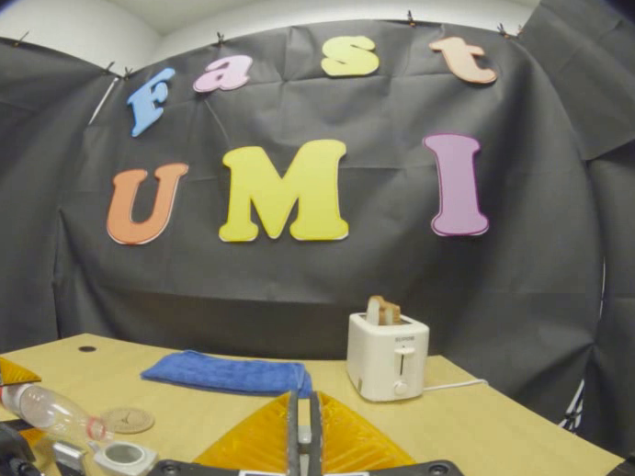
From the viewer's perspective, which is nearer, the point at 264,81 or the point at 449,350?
the point at 449,350

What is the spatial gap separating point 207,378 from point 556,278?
0.871 meters

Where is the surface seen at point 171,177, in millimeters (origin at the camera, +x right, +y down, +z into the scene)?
(-490, -241, 899)

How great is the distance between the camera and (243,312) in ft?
2.465

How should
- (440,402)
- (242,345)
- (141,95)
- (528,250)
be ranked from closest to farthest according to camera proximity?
1. (440,402)
2. (528,250)
3. (242,345)
4. (141,95)

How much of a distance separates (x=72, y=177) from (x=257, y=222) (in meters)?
0.907

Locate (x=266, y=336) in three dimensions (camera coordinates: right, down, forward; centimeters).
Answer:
(-13.8, 29.9, 74.3)

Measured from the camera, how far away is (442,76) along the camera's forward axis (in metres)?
0.768

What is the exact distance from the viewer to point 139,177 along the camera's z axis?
0.916m

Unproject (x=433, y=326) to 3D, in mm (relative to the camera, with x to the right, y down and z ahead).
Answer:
(304, 255, 695)

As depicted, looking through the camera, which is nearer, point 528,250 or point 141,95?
point 528,250

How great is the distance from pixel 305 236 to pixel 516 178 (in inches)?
23.77

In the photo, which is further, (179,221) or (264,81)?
(264,81)

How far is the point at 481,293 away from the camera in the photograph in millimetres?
649

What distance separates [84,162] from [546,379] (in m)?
1.839

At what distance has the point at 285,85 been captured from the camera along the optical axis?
3.020 ft

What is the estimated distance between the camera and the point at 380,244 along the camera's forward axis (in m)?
0.725

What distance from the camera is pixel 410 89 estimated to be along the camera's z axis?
2.641 ft

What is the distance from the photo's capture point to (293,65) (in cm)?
93.4

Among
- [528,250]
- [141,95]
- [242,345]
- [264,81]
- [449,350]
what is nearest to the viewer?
[528,250]

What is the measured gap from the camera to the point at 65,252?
82.8 cm

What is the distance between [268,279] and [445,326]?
48.8 centimetres

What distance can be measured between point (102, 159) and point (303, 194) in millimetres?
900
